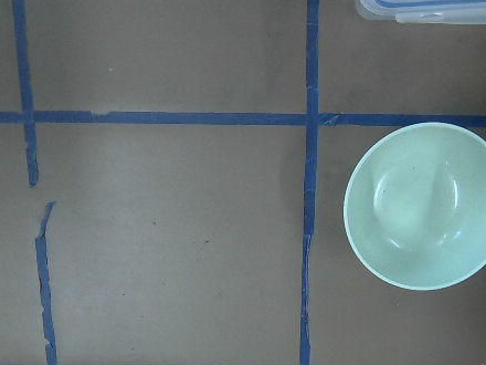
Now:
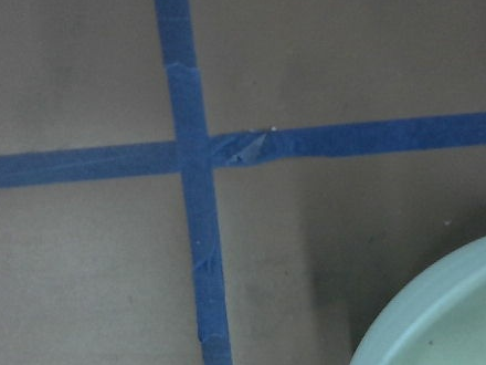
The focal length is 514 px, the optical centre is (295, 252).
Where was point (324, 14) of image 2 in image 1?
[364, 74]
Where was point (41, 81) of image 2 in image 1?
[262, 87]
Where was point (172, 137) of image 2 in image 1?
[305, 112]
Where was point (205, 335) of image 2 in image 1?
[306, 189]
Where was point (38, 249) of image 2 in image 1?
[249, 149]
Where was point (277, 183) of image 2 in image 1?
[341, 132]
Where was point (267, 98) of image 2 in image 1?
[341, 101]
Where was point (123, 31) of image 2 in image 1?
[293, 73]
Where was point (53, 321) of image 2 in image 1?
[249, 178]
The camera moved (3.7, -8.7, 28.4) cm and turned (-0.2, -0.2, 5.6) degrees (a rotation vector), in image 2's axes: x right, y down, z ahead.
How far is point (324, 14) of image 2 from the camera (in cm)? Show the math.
Same point in image 1: (364, 74)
Lens distortion: small
Without the rotation = (364, 74) rotated by (0.2, 0.2, -5.6) degrees = (348, 66)
Disparity in y = 66 - 14 = 52 px
Pixels from centre = 66 - 252 = -186 px
Depth = (focal length * move down - pixels from centre * move ahead) / disparity = (514 * (-8.7) - (-186) * 28.4) / 52 = (-4471.8 - (-5282.4)) / 52 = 810.6 / 52 = 15.6 cm
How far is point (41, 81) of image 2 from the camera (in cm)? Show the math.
Same point in image 1: (262, 87)
Lens distortion: small
Without the rotation = (262, 87) rotated by (0.2, 0.2, -5.6) degrees = (248, 89)
Disparity in x = 248 - 41 = 207 px
Pixels from centre = 248 - 295 = -47 px
Depth = (focal length * move right - pixels from centre * move ahead) / disparity = (514 * 3.7 - (-47) * 28.4) / 207 = (1901.8 - (-1334.8)) / 207 = 3236.6 / 207 = 15.6 cm
